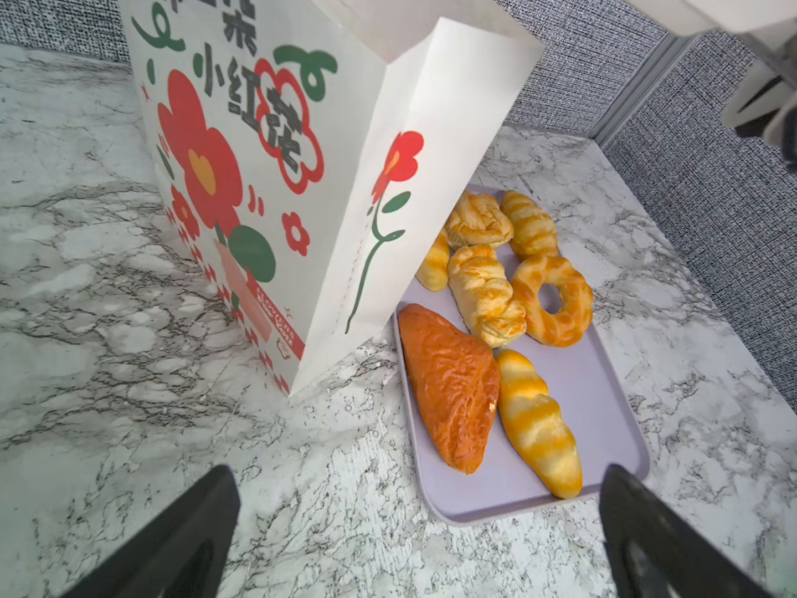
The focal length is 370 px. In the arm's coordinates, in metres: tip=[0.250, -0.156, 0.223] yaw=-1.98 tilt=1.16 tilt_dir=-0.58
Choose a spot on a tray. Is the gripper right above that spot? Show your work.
Tray: at (504, 490)
Going straight down, the gripper lands at: (295, 549)
Offset right in the image: about 0.172 m
Offset up in the image: about 0.042 m
Image right, in the arm's axes = (cos(yaw), sin(yaw)) = (cos(-1.98), sin(-1.98)) = (-0.398, -0.917)
Image up, in the arm's axes = (-sin(yaw), cos(yaw)) = (0.917, -0.398)
Move = offset right * image right + offset up * image up = 0.172 * (-0.398, -0.917) + 0.042 * (0.917, -0.398) = (-0.030, -0.174) m
New position = tip + move = (0.250, -0.156) + (-0.030, -0.174) = (0.220, -0.330) m
Length of the move = sqrt((-0.030)^2 + (-0.174)^2) = 0.177 m
Lined up (within 0.02 m)? 0.177 >= 0.02, so no
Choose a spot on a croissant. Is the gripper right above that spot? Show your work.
Croissant: at (493, 317)
Going straight down, the gripper lands at: (295, 549)
Offset right in the image: about 0.163 m
Offset up in the image: about 0.187 m
Image right, in the arm's axes = (cos(yaw), sin(yaw)) = (cos(-1.98), sin(-1.98)) = (-0.398, -0.917)
Image up, in the arm's axes = (-sin(yaw), cos(yaw)) = (0.917, -0.398)
Move = offset right * image right + offset up * image up = 0.163 * (-0.398, -0.917) + 0.187 * (0.917, -0.398) = (0.107, -0.224) m
New position = tip + move = (0.250, -0.156) + (0.107, -0.224) = (0.357, -0.380) m
Length of the move = sqrt(0.107^2 + (-0.224)^2) = 0.248 m
Lined up (within 0.02 m)? 0.248 >= 0.02, so no
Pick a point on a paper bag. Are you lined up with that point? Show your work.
Paper bag: at (330, 65)
Going straight down, the gripper lands at: (295, 549)
Offset right in the image: about -0.042 m, after correcting for the viewing angle (in raw pixels, the point is right of the landing spot)
Offset up in the image: about 0.115 m
Image right, in the arm's axes = (cos(yaw), sin(yaw)) = (cos(-1.98), sin(-1.98)) = (-0.398, -0.917)
Image up, in the arm's axes = (-sin(yaw), cos(yaw)) = (0.917, -0.398)
Move = offset right * image right + offset up * image up = -0.042 * (-0.398, -0.917) + 0.115 * (0.917, -0.398) = (0.122, -0.007) m
New position = tip + move = (0.250, -0.156) + (0.122, -0.007) = (0.372, -0.163) m
Length of the move = sqrt(0.122^2 + (-0.007)^2) = 0.122 m
Lined up (within 0.02 m)? 0.122 >= 0.02, so no
